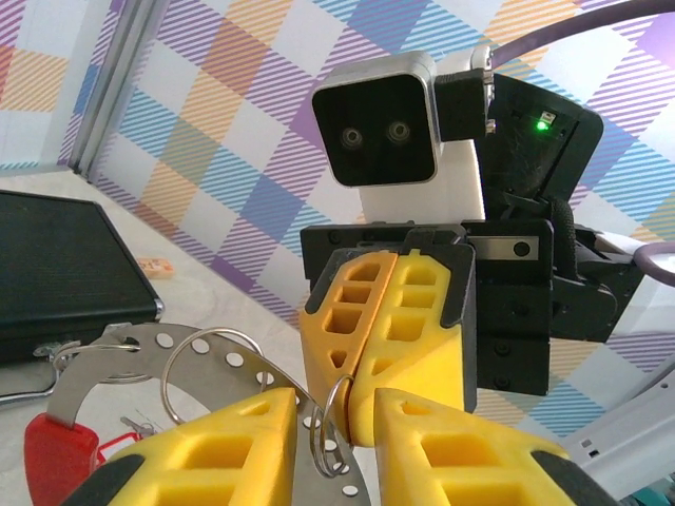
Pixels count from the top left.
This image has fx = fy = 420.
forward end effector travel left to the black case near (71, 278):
28.5 cm
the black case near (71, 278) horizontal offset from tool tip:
Left: 25.6 cm
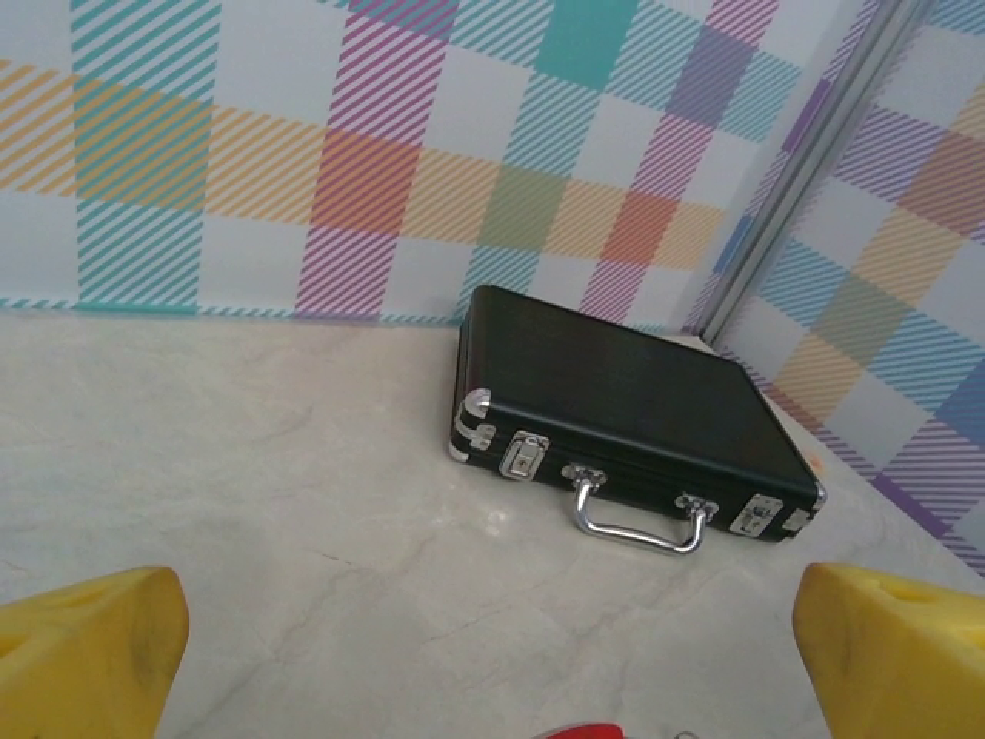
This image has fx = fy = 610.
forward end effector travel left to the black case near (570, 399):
33.7 cm
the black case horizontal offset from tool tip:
Right: 6.6 cm
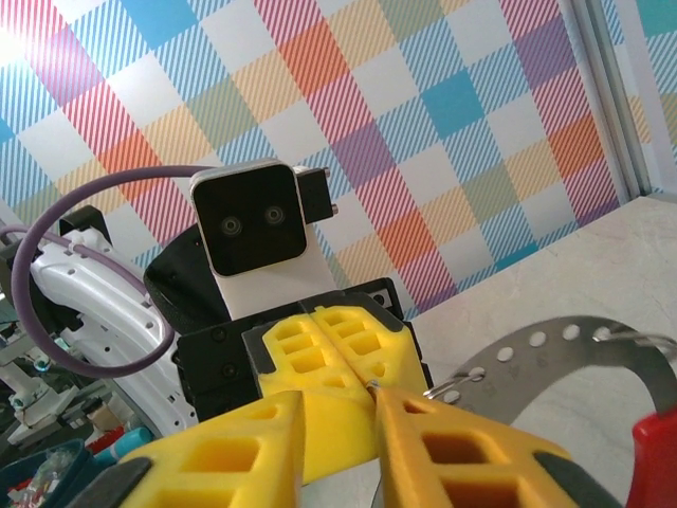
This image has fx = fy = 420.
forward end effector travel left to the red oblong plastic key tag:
1.0 cm
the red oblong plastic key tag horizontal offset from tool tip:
Right: 8.4 cm
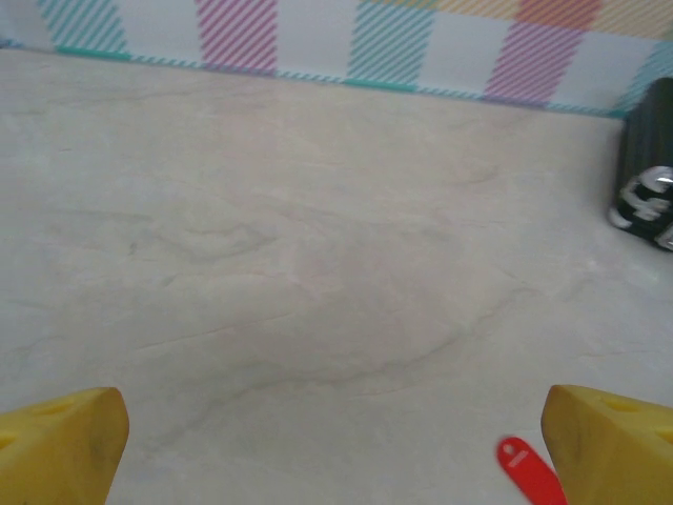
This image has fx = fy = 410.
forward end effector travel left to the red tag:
9.0 cm
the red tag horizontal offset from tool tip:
Right: 11.3 cm
